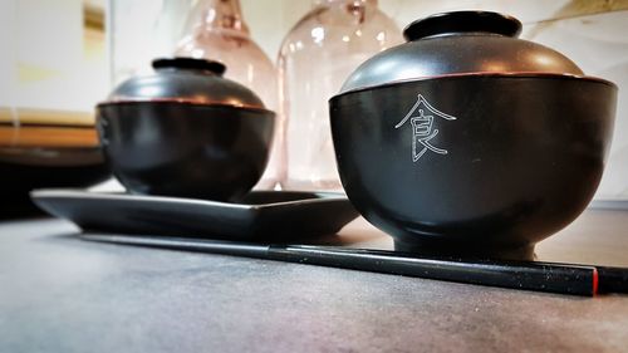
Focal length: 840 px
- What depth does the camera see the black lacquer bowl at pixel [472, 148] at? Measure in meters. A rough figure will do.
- ~0.34 meters
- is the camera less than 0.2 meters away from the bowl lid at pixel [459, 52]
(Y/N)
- N
